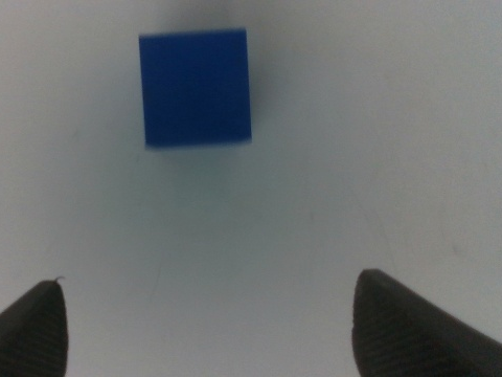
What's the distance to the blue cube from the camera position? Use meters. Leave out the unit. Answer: 0.216
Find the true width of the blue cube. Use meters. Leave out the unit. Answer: 0.049
